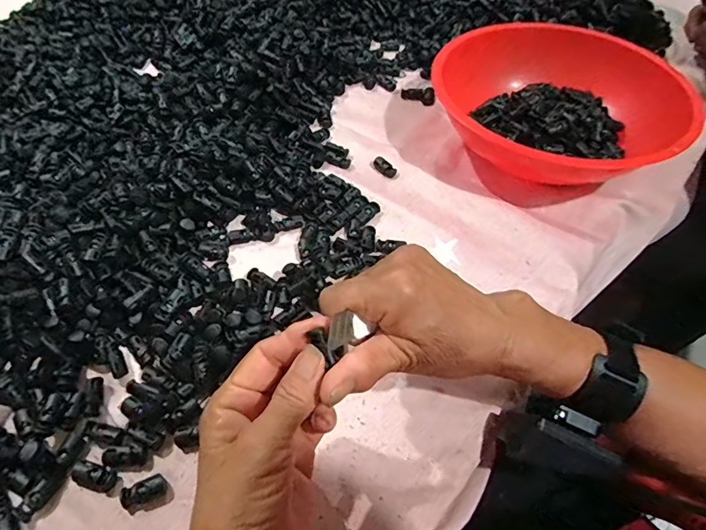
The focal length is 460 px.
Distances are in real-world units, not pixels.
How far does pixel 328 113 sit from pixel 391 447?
37.9cm

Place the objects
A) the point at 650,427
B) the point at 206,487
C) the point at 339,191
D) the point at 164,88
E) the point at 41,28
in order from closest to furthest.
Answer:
the point at 206,487 < the point at 650,427 < the point at 339,191 < the point at 164,88 < the point at 41,28

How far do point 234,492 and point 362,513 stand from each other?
11.8cm

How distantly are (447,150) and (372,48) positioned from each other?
0.745 feet

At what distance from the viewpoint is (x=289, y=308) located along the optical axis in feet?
1.256

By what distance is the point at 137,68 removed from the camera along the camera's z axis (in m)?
0.584

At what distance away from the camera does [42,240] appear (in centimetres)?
34.5

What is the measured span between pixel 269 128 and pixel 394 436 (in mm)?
338

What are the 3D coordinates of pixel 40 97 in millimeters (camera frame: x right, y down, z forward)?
(-359, -193, 504)

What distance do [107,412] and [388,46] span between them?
56.0 centimetres

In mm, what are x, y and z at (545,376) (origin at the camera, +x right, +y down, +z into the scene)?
(114, 66, 287)

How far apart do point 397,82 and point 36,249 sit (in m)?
0.445

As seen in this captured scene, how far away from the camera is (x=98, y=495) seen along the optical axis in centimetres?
29.6

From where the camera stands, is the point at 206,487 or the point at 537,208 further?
the point at 537,208

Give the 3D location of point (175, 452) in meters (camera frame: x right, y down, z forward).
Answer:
(-0.122, 0.129, 0.314)

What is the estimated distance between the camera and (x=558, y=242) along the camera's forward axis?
1.418ft

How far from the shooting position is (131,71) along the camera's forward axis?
565 mm

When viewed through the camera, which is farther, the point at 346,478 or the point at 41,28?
the point at 41,28

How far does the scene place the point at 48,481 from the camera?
29.5 centimetres

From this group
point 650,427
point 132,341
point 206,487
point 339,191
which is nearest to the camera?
point 206,487

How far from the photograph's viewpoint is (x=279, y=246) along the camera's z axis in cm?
42.7

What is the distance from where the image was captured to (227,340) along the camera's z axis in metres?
0.350

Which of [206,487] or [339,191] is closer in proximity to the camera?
[206,487]
